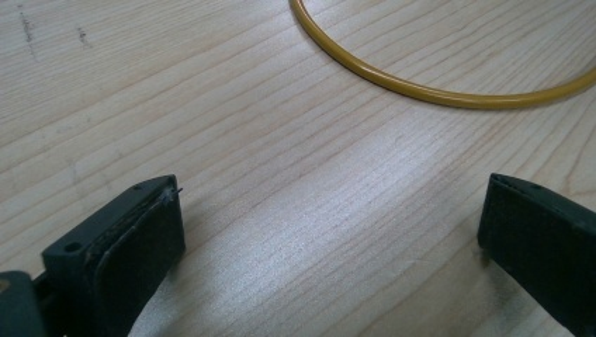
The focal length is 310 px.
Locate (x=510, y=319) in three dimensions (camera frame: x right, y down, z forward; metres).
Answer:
(0.082, 0.058, 0.117)

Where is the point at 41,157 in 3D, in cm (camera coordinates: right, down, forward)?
(-11.7, -0.5, 13.8)

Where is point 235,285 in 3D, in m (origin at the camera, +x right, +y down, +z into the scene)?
(-0.024, 0.046, 0.119)

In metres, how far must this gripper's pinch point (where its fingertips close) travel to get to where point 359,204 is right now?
0.027

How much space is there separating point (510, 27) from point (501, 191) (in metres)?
0.146

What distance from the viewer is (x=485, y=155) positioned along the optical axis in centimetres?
14.5

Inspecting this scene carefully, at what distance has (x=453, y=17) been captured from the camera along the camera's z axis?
182mm

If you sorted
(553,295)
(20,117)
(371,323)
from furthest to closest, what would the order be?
1. (20,117)
2. (371,323)
3. (553,295)

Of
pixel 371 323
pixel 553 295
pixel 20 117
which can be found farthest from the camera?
pixel 20 117

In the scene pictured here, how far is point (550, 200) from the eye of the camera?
75 mm

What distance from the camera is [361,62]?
0.522ft

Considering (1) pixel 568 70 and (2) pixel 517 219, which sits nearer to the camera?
(2) pixel 517 219

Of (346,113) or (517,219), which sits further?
(346,113)

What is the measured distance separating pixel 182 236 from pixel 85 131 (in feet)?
0.300

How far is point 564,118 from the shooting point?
0.506 ft

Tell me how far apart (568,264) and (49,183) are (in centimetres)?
18.3

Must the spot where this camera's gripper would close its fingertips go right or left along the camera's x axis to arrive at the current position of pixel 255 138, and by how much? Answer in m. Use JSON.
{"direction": "left", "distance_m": 0.030}

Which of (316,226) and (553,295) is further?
(316,226)

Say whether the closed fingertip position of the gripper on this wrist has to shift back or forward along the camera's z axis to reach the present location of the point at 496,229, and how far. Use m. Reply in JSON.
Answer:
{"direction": "back", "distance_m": 0.024}

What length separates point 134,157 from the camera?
0.139 m

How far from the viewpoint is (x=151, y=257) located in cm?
7.7

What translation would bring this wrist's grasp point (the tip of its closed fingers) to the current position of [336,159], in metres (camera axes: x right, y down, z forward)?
(0.008, -0.012, 0.028)

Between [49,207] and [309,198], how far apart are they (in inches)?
4.37

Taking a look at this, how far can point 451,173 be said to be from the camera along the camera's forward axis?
14.0 cm

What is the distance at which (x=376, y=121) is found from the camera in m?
0.150

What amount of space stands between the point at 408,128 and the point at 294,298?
0.310 feet

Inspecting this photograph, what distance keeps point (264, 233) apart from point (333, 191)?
35 mm
